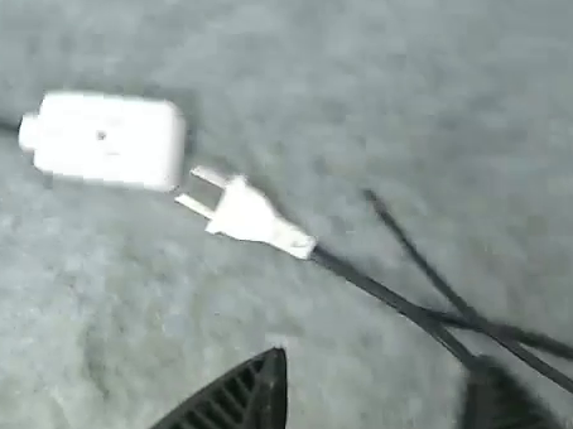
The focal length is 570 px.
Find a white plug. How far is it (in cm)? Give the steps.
Pixel: (102, 138)
Endpoints: (96, 181), (107, 96)
Apparent size = sqrt((107 - 96)**2 + (181 - 96)**2) = 86 px
True size ~ 3.1 cm
Distance from the camera = focal length * true size / apparent size = 570 * 3.1 / 86 = 20.5 cm
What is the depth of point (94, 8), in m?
0.230
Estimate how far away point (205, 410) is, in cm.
10.6
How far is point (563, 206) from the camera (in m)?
0.223
